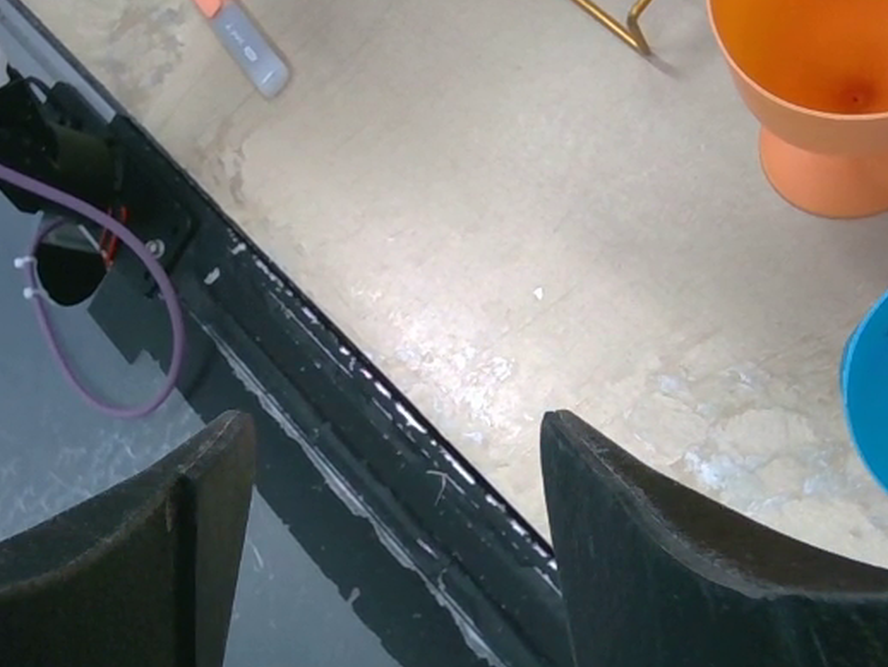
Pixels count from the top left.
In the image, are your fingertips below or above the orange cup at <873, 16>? The fingertips appear below the orange cup at <873, 16> in the image.
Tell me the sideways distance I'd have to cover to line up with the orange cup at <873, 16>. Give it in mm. That's 164 millimeters to the right.
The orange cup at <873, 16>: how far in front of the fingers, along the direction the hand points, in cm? Close to 16.7 centimeters.
